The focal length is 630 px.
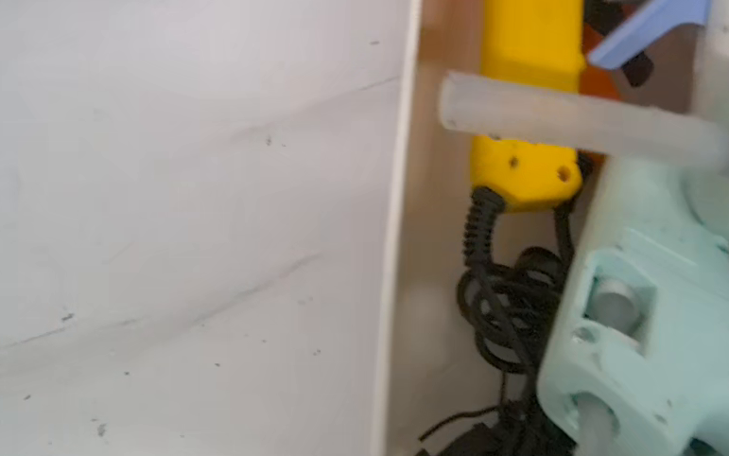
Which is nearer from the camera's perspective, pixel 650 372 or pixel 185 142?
pixel 650 372

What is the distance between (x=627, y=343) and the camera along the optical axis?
0.117 m

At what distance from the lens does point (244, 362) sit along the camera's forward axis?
0.203 m

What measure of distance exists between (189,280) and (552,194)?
0.386 ft

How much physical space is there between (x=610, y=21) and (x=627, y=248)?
0.271ft

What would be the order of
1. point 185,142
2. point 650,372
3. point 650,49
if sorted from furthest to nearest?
point 185,142 → point 650,49 → point 650,372

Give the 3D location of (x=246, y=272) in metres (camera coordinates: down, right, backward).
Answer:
(0.014, -0.037, -0.211)

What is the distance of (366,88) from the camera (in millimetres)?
230

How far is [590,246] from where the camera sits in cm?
12.7

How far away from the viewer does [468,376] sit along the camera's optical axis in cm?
19.9

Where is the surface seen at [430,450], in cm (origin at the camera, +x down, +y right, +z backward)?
(6.3, 2.1, -19.1)

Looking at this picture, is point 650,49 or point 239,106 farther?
point 239,106

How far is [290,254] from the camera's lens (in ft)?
0.698

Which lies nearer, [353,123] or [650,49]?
[650,49]

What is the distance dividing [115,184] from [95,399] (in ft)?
0.210

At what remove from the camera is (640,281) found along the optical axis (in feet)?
0.401

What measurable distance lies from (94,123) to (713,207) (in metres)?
0.191

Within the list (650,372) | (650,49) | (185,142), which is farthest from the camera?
(185,142)

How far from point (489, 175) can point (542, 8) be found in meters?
0.047

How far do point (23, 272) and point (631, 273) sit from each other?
0.181 m

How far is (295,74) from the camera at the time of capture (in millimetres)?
230

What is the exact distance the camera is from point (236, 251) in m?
0.213

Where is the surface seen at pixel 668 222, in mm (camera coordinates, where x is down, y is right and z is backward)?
(-1, 63, -126)
